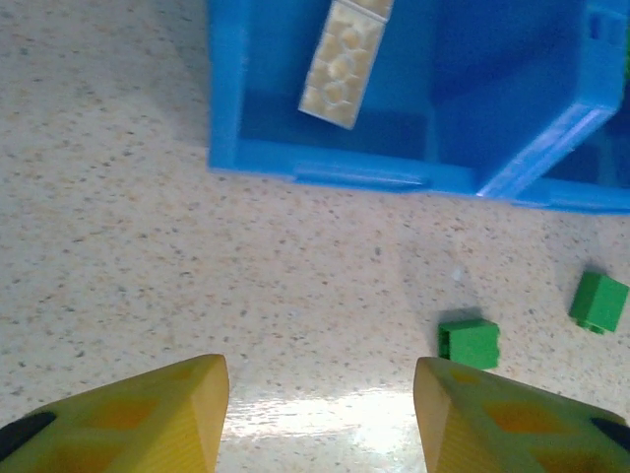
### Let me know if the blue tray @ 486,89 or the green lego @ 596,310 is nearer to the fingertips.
blue tray

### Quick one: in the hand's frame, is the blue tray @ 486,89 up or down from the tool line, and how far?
up by 5.1 cm

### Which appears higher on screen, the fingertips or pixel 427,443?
the fingertips

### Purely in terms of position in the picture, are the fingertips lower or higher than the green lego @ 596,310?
lower

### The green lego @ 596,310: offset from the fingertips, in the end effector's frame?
right by 20.8 cm, down by 10.8 cm, forward by 16.6 cm

